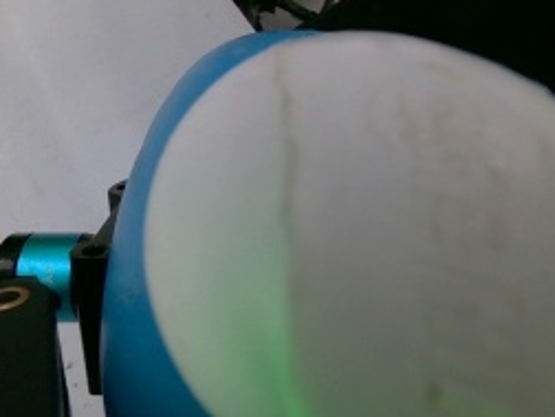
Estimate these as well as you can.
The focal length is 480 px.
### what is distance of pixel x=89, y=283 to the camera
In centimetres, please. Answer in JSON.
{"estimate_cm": 8.5}

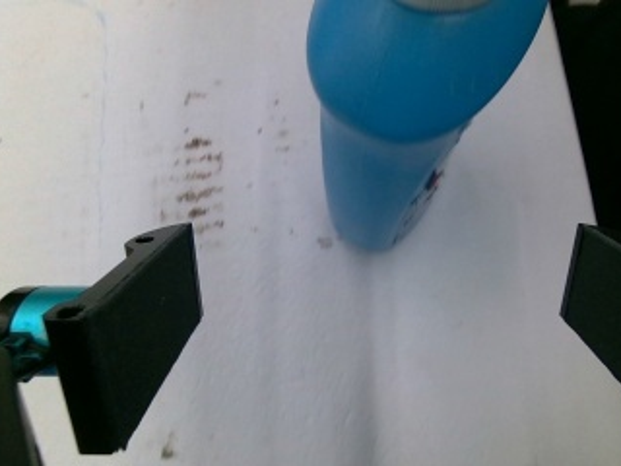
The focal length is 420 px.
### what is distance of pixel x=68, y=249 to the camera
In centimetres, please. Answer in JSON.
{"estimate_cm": 26.5}

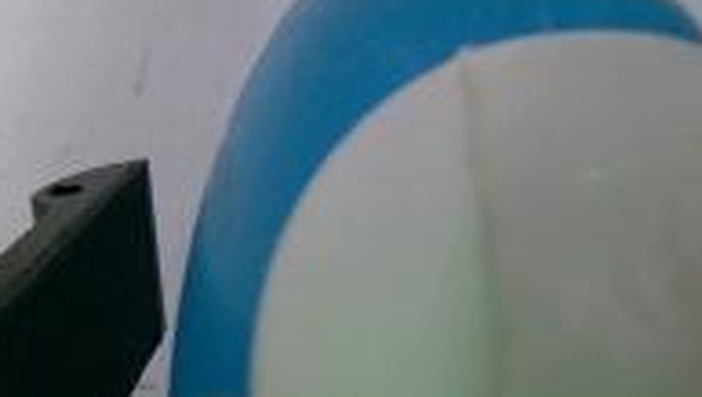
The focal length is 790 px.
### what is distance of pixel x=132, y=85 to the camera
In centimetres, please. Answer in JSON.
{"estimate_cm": 23.5}

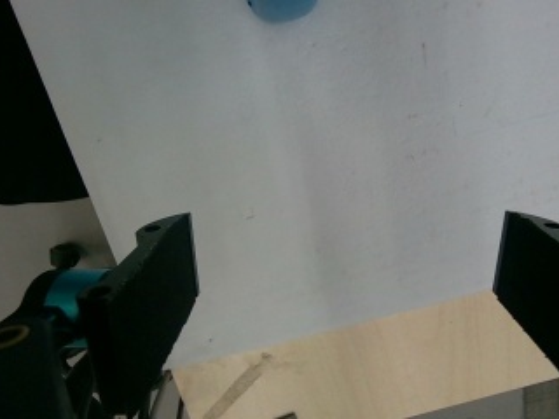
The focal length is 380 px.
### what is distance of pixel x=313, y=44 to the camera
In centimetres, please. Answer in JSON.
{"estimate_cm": 23.7}

